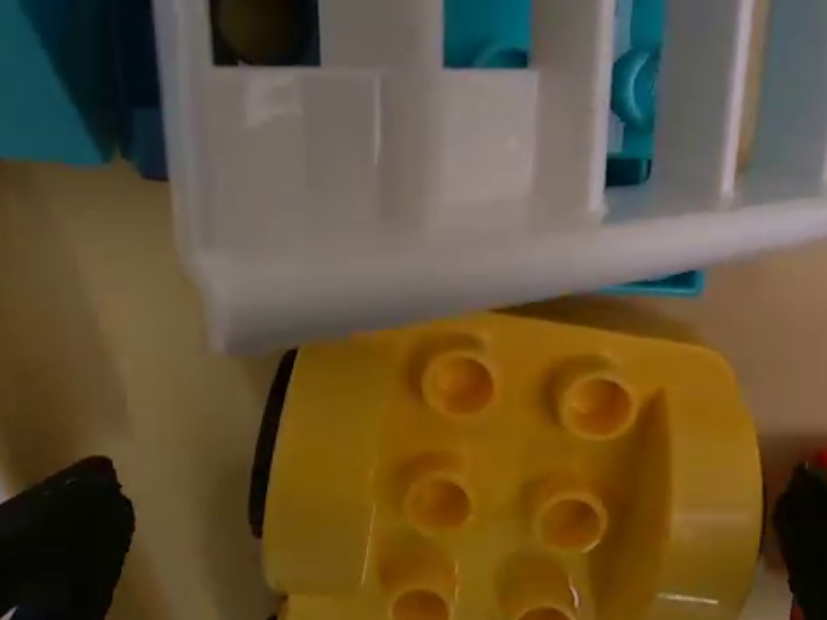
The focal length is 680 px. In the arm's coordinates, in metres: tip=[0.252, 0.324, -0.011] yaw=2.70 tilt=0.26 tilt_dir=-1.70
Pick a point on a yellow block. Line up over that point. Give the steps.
Yellow block: pixel (499, 485)
Spot straight below the gripper: (450, 499)
Error right in the picture: about 0.006 m
Error up in the picture: about 0.007 m
Picture right, in the arm's axes = (cos(yaw), sin(yaw)) = (cos(2.70), sin(2.70)) = (-0.904, 0.427)
Picture up, in the arm's axes = (-sin(yaw), cos(yaw)) = (-0.427, -0.904)
Move = error right * picture right + error up * picture up = 0.006 * (-0.904, 0.427) + 0.007 * (-0.427, -0.904) = (-0.008, -0.004) m
Target = tip + move = (0.252, 0.324) + (-0.008, -0.004) = (0.244, 0.320) m
Length of the move = sqrt((-0.008)^2 + (-0.004)^2) = 0.009 m
Already lined up (within 0.02 m)? 0.009 < 0.02, so yes
